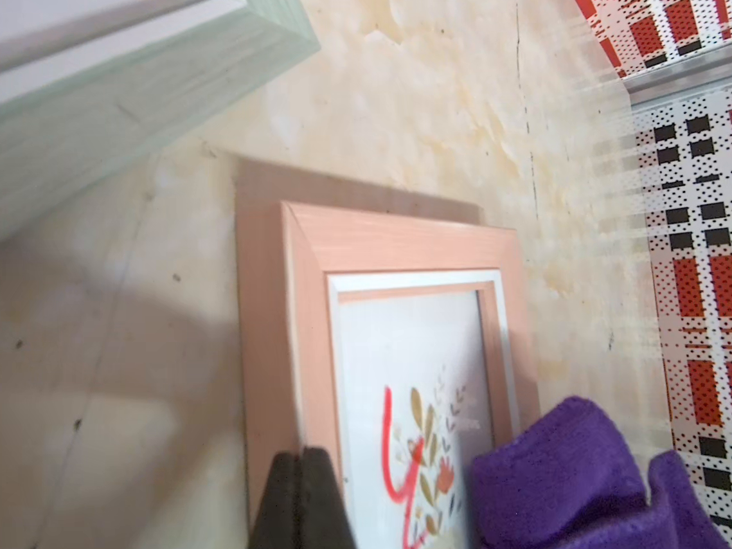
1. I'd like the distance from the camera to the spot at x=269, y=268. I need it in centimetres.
about 10.2 centimetres
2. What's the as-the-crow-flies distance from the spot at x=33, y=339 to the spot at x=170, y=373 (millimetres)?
about 29 millimetres
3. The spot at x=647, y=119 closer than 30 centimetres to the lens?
nope
